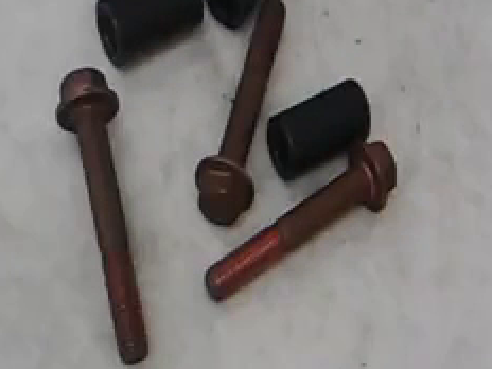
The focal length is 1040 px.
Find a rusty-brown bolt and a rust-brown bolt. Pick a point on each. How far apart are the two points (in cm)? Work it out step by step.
Rusty-brown bolt: at (221, 177), depth: about 29.4 cm
Rust-brown bolt: at (367, 181), depth: about 30.8 cm
Gap across the image: about 4.2 cm
Depth gap = 30.8 - 29.4 = 1.4 cm
Straight-line distance = sqrt(gap across the image^2 + depth gap^2) = sqrt(4.2^2 + 1.4^2) = 4.4 cm
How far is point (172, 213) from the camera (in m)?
0.300
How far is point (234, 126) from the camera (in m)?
0.307
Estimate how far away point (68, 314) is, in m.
0.282
